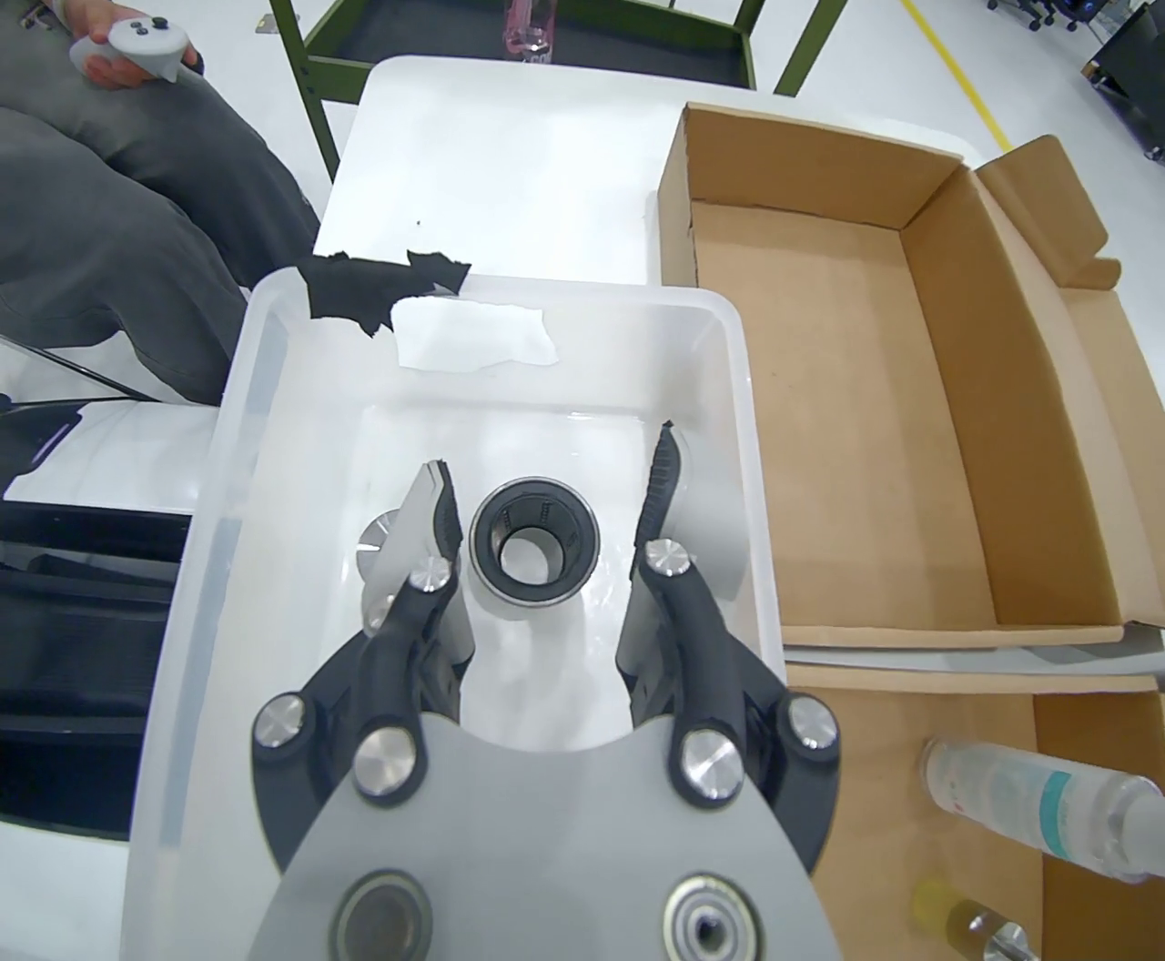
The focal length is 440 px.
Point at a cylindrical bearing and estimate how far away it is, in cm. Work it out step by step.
Pixel: (540, 509)
Edges: (534, 478), (534, 606)
Apparent span = 606 − 478 = 128 px
Physical span ≈ 5.1 cm
Depth = focal length × physical span / apparent span = 440 × 5.1 / 128 = 17.5 cm
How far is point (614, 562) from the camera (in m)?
0.242
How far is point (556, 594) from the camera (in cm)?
16.6
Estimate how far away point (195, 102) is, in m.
0.430
